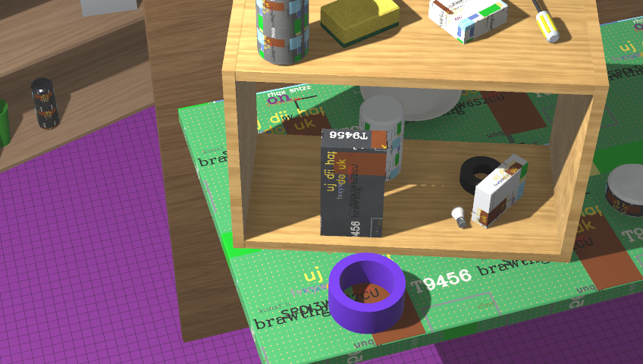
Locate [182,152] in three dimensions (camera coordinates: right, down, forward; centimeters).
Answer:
(-25.9, -5.4, 236.8)

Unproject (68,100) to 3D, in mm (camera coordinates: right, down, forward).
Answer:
(-654, -211, 3294)

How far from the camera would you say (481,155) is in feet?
6.40

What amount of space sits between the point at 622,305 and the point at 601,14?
728 millimetres

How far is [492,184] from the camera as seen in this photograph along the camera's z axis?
71.11 inches

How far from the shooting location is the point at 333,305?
1.73 m

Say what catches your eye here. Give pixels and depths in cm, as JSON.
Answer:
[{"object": "box", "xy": [352, 182], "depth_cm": 175.1}]

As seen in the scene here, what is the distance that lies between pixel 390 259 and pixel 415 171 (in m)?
0.21

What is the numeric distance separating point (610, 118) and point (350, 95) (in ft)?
1.37

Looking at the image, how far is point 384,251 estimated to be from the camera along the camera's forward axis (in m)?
1.82

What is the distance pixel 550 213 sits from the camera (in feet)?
6.12

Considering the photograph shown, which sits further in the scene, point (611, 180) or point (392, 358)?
point (392, 358)

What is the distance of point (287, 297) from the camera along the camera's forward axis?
1772 millimetres

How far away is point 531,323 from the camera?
280.6cm

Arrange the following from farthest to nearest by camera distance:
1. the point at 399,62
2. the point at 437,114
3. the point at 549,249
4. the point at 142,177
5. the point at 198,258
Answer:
1. the point at 142,177
2. the point at 198,258
3. the point at 437,114
4. the point at 549,249
5. the point at 399,62

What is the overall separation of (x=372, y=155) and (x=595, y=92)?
308mm

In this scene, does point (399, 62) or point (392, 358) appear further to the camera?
point (392, 358)

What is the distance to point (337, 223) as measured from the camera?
181.1 cm
